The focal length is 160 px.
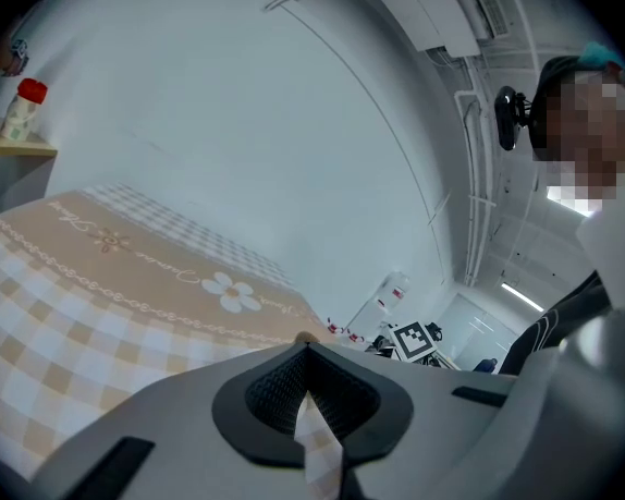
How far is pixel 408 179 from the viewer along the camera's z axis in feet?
4.741

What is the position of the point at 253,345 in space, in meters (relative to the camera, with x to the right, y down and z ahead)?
(-0.126, 0.205, 0.307)

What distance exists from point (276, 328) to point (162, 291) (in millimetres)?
294

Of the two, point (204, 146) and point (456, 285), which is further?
point (456, 285)

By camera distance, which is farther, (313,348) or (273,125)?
(273,125)

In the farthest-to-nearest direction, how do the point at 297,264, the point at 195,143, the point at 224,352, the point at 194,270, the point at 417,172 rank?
the point at 417,172 > the point at 297,264 > the point at 195,143 > the point at 194,270 > the point at 224,352

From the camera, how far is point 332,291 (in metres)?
1.523

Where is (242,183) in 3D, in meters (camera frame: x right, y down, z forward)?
(-0.377, -0.365, 0.820)

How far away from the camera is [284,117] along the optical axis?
0.782 meters

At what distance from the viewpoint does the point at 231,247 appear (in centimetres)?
75.5

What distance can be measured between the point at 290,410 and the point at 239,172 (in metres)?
0.958

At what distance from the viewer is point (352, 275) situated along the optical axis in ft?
5.141

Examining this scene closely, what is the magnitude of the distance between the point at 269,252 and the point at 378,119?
4.259 ft

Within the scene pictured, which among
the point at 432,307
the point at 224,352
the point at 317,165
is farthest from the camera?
the point at 432,307

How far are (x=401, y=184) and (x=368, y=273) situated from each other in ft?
3.125

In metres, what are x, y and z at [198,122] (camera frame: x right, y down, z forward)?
(-0.549, -0.639, 0.595)

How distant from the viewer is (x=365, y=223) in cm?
138.5

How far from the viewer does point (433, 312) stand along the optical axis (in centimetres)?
366.6

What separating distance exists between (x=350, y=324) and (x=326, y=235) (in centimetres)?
129.1

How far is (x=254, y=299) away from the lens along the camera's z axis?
1.587 feet

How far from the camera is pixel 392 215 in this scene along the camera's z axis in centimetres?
151.8

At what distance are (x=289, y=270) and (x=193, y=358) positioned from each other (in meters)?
0.991

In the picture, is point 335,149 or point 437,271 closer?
point 335,149
